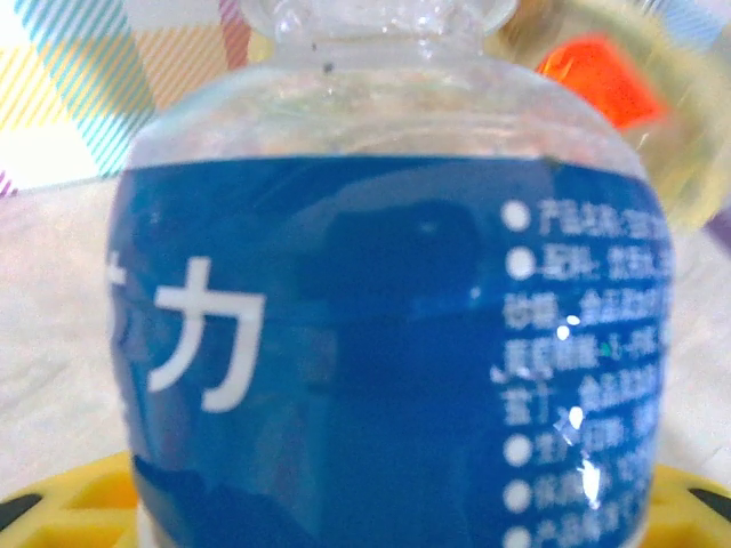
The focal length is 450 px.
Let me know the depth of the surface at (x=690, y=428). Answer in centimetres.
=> 44.6 centimetres.
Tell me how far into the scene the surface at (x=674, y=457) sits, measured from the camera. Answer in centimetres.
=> The camera is 42.9 centimetres from the surface at (x=674, y=457).
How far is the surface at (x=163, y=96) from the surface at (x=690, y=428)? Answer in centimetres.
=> Roughly 65.9 centimetres.
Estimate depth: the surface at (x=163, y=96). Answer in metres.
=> It's roughly 0.500 metres from the lens.
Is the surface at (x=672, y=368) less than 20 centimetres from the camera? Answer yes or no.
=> no
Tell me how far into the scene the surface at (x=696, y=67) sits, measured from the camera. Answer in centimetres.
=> The camera is 27.2 centimetres from the surface at (x=696, y=67).
